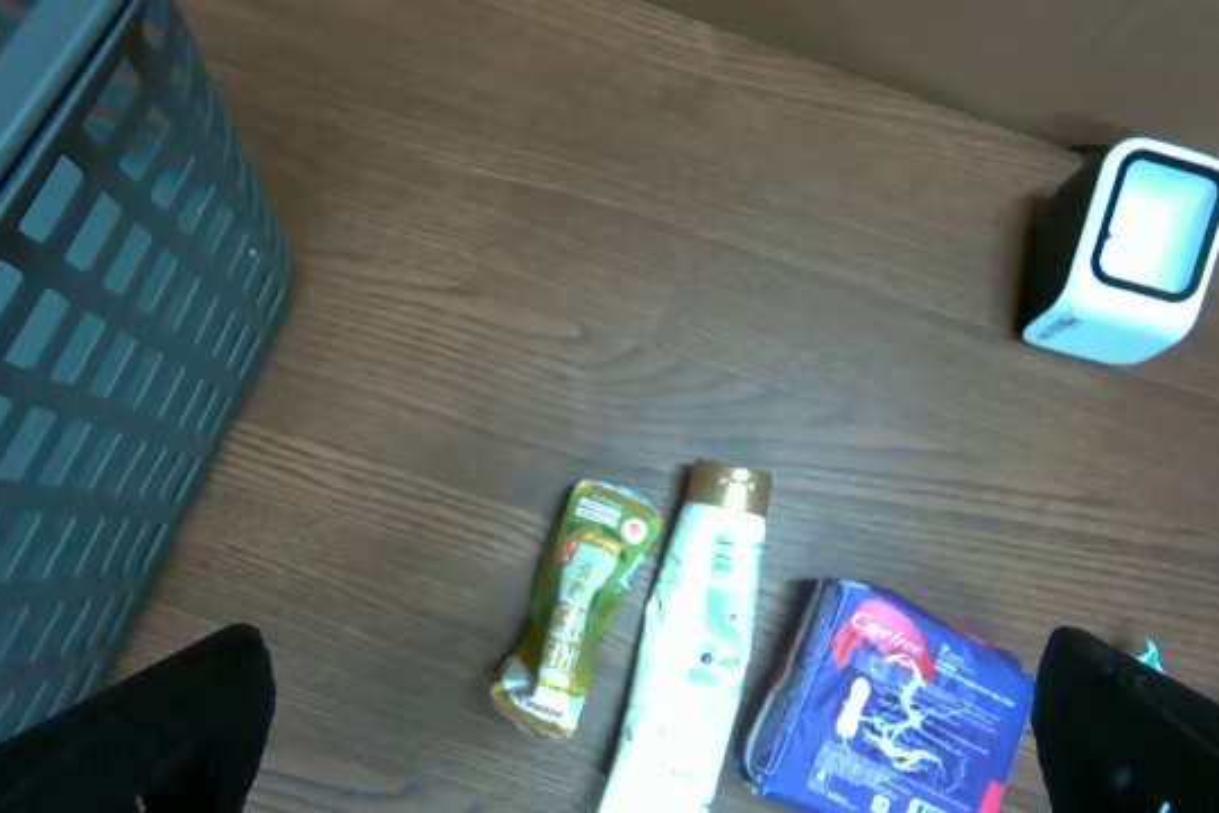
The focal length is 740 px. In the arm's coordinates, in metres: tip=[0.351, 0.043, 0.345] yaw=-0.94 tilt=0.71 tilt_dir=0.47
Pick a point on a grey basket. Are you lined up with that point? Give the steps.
Grey basket: pixel (104, 283)
Going straight down, the gripper lands at: (559, 607)
Gap right in the picture ~ -0.170 m
Gap up in the picture ~ 0.114 m
Picture right, in the arm's axes = (cos(yaw), sin(yaw)) = (cos(-0.94), sin(-0.94)) = (0.590, -0.808)
Picture up, in the arm's axes = (-sin(yaw), cos(yaw)) = (0.808, 0.590)
Move = gap right * picture right + gap up * picture up = -0.170 * (0.590, -0.808) + 0.114 * (0.808, 0.590) = (-0.008, 0.205) m
New position = tip + move = (0.351, 0.043) + (-0.008, 0.205) = (0.343, 0.248) m
Length of the move = sqrt((-0.008)**2 + 0.205**2) = 0.205 m
Lined up (within 0.02 m)? 0.205 >= 0.02, so no
